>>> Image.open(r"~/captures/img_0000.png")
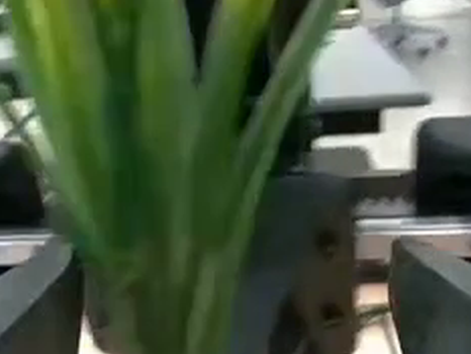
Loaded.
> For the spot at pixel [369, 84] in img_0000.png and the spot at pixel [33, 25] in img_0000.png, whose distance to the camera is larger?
spot at pixel [369, 84] in img_0000.png
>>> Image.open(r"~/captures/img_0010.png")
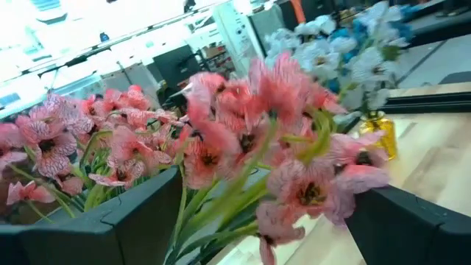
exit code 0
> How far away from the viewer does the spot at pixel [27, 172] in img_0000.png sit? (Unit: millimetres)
178
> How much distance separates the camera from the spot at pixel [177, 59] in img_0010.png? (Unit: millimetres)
3238
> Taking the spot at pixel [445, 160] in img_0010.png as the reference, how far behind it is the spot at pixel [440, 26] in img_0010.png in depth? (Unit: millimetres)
338
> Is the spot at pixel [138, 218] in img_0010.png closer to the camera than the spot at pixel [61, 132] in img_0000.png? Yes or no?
Yes.
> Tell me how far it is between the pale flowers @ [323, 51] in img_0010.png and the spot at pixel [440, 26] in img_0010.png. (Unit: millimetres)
853
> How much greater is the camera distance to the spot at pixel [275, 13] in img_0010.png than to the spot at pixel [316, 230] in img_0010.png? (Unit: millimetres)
4963
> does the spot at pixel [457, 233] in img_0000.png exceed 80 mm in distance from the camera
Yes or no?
Yes.
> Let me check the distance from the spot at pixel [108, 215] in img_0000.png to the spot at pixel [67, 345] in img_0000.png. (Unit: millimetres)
24
